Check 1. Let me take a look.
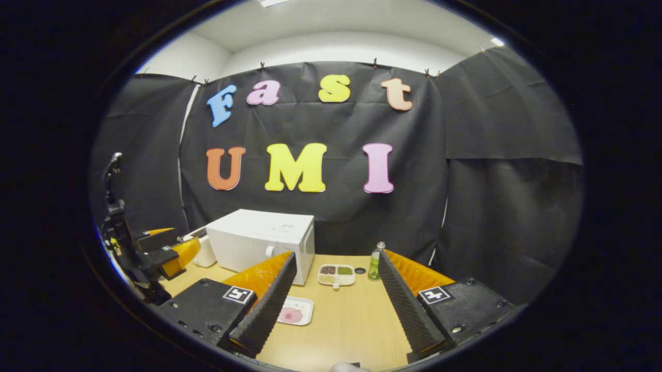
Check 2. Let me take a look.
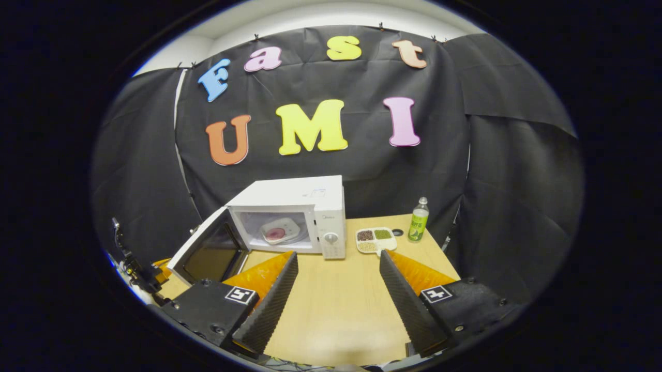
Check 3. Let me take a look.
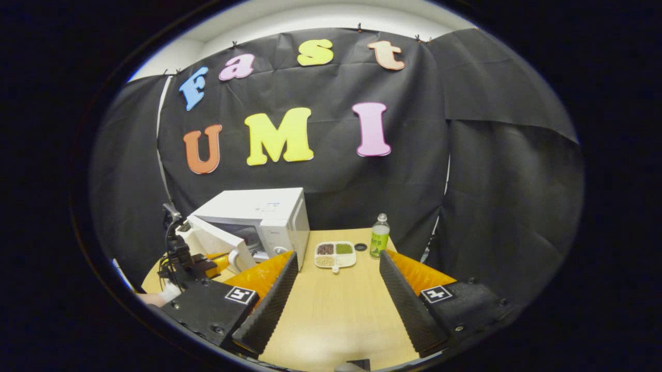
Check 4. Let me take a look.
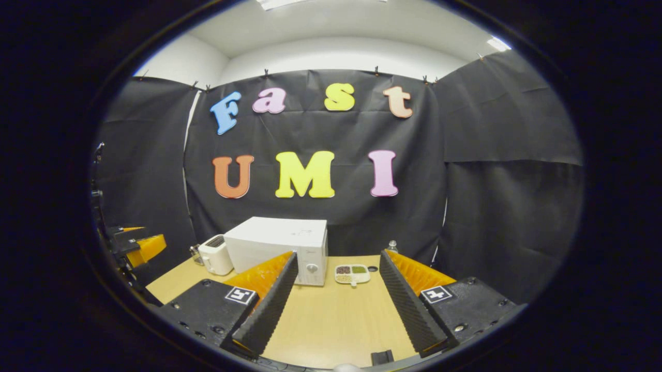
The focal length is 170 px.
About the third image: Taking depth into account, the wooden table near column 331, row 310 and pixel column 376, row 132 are 32.6 inches apart.
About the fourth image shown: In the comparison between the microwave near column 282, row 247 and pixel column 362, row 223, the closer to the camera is the microwave near column 282, row 247.
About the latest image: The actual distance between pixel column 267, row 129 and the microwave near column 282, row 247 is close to 30.7 inches.
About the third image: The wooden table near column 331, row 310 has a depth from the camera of 14.4 inches.
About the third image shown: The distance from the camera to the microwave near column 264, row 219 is 18.0 inches.
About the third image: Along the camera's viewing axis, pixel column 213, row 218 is 18.6 inches out.
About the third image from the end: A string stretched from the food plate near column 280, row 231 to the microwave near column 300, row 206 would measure 10.6 inches.
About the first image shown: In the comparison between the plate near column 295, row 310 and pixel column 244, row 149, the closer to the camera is the plate near column 295, row 310.
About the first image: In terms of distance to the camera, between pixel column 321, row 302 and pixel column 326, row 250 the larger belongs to pixel column 326, row 250.
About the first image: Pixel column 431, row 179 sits 32.7 inches from the camera.
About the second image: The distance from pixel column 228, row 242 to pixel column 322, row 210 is 15.4 inches.
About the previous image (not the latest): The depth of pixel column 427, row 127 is 27.3 inches.
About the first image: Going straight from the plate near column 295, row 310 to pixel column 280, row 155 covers 34.0 inches.
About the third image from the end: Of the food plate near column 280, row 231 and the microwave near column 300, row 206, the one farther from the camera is the food plate.
